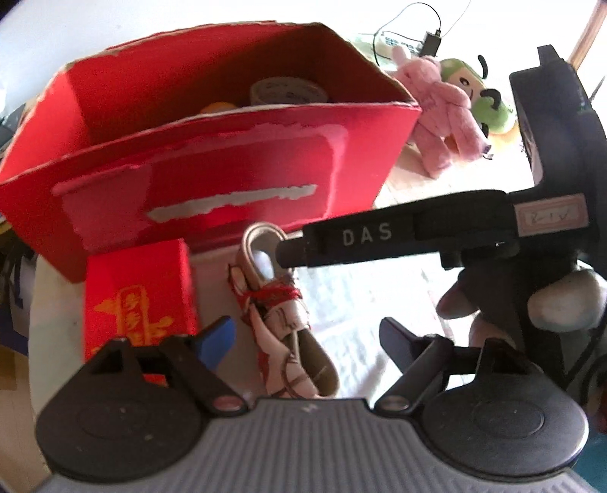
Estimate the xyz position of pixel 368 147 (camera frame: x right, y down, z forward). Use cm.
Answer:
(3.8, -7.1, 18.3)

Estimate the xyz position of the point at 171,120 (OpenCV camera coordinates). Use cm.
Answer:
(-17.0, -15.7, 28.4)

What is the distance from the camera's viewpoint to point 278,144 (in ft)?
0.505

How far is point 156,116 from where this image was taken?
0.883ft

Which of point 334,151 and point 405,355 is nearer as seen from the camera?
point 405,355

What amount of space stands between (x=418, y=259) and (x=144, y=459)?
0.260m

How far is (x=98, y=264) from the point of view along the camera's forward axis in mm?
158

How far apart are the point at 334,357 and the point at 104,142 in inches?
13.95

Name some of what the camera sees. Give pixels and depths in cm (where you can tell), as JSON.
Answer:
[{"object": "orange ball", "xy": [220, 108]}, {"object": "tape roll", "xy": [288, 91], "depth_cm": 29.7}, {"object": "black bar", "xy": [379, 235], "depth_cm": 10.3}, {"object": "big red box", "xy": [213, 159], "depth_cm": 14.5}]

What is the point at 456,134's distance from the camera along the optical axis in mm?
283

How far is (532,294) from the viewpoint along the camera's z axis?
0.084 meters

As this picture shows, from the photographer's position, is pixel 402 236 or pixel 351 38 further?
pixel 351 38

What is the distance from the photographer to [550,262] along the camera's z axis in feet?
0.262

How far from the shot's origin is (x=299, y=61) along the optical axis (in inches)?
10.85

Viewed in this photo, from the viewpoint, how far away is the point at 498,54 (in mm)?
675

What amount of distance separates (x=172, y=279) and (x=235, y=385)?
85 mm

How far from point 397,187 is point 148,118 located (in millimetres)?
305

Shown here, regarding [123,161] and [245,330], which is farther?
[245,330]
